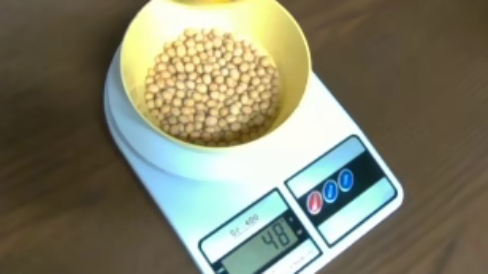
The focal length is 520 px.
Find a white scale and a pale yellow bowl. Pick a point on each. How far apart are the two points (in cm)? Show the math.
White scale: at (270, 208), depth: about 35.4 cm
Pale yellow bowl: at (255, 18), depth: about 35.1 cm
Offset in the image plane: about 13.0 cm
Depth offset = 35.4 - 35.1 = 0.3 cm
Distance = sqrt(offset in the image plane^2 + depth offset^2) = sqrt(13.0^2 + 0.3^2) = 13.0 cm
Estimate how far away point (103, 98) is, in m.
0.394
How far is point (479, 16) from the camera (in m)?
0.465
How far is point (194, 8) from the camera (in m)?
0.350
